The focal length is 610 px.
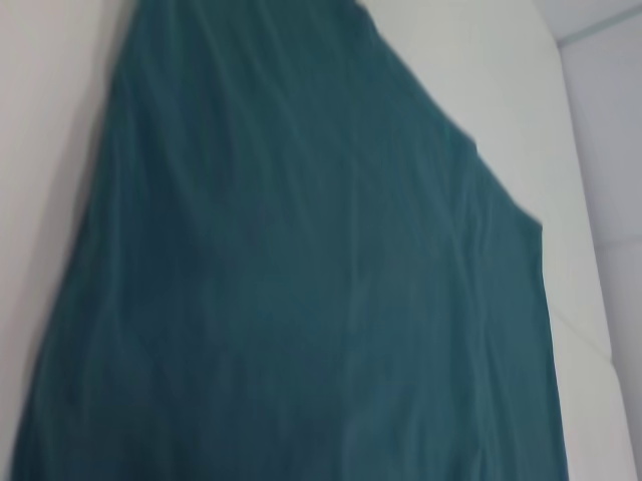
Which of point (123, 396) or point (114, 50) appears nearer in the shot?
point (123, 396)

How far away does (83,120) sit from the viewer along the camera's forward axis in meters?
0.241

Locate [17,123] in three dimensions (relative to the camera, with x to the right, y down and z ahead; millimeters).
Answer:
(-105, -43, 218)

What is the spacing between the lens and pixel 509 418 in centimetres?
46.3

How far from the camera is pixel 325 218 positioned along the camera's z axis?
1.151ft

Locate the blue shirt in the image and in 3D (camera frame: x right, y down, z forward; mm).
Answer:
(301, 282), at (-7, 19, 317)

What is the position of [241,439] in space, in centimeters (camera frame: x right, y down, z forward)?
(-3.0, 8.1, 25.4)

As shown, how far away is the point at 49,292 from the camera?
0.693ft

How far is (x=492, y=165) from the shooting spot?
634 millimetres

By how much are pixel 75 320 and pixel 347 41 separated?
298mm

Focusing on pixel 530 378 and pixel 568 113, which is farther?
pixel 568 113

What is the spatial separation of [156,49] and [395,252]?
0.671 ft

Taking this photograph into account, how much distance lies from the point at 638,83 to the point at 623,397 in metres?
0.498

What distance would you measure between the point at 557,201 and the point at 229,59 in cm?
62.8

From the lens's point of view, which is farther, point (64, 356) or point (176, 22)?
point (176, 22)

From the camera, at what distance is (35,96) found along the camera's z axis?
8.94 inches

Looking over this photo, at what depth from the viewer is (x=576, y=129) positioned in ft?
3.405

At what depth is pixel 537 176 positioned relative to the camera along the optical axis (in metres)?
0.774
